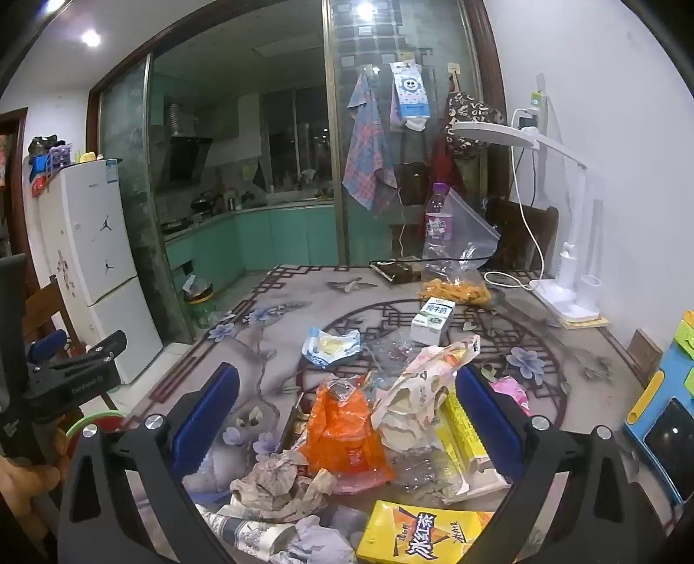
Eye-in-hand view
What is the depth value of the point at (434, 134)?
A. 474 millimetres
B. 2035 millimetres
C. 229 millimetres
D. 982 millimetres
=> D. 982 millimetres
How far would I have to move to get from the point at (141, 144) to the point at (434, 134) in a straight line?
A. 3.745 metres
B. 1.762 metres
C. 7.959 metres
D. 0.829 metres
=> B. 1.762 metres
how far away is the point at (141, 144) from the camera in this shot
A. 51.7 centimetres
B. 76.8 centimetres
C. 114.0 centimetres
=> C. 114.0 centimetres
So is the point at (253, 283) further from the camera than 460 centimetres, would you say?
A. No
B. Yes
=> A. No
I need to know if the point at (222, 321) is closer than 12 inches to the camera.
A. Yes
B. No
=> B. No
